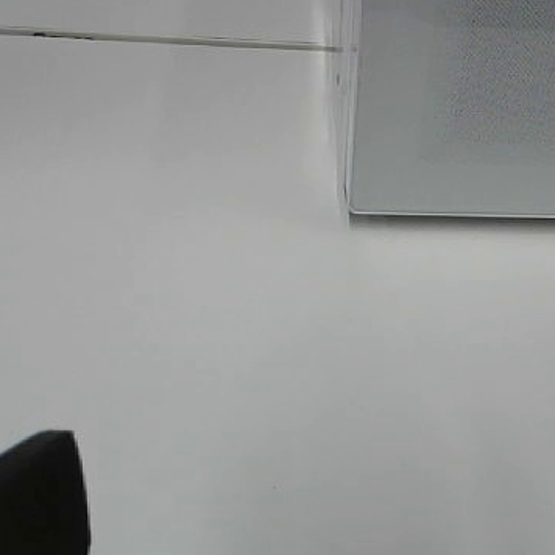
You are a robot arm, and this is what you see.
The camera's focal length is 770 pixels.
Prompt: by how far is the boxy white microwave oven above or below the gripper axis in the wrist cam image
Response: 25 millimeters up

Prompt: Along the approach direction, how far must the gripper still advance to reach the boxy white microwave oven?
Response: ~352 millimeters

Prompt: Is the boxy white microwave oven to the gripper's left or to its right?
Response: right

